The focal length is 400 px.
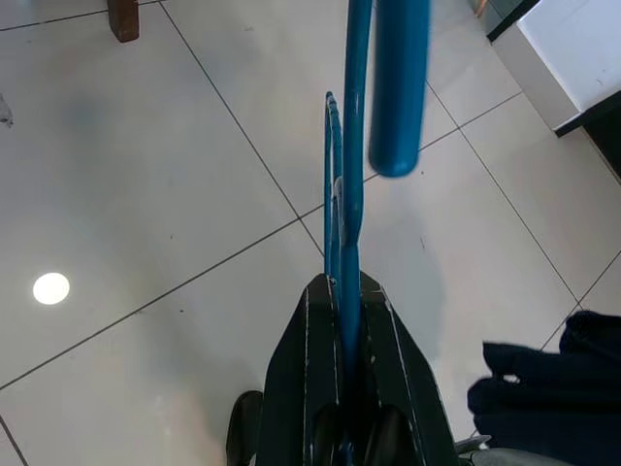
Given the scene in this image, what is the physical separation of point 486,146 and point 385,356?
1.20 meters

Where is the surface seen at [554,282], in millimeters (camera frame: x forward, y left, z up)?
(1090, -659, -144)

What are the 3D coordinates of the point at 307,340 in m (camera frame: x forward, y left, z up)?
(0.075, 0.001, -0.021)

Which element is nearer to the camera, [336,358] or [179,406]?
[336,358]

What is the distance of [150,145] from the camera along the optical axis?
0.81 m

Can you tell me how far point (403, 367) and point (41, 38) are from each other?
3.379 ft

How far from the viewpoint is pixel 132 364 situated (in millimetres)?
670

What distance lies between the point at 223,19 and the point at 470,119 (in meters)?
0.72

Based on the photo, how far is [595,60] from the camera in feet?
3.69

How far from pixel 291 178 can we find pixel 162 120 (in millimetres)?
294

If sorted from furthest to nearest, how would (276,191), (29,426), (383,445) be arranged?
(276,191) > (29,426) > (383,445)

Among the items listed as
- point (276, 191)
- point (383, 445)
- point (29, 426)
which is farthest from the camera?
point (276, 191)

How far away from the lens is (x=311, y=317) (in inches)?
3.16

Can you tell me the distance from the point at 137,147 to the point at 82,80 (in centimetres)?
18.4

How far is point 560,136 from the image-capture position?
128.3cm

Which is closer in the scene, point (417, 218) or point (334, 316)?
point (334, 316)

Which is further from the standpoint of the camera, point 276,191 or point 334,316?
point 276,191

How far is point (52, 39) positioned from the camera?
0.82 metres

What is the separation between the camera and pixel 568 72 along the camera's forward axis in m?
1.19

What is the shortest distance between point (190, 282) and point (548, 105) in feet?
3.96

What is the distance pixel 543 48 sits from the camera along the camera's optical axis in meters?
1.20

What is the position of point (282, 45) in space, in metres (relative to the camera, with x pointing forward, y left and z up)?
(0.974, 0.077, 0.451)

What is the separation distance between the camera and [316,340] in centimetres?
7.5
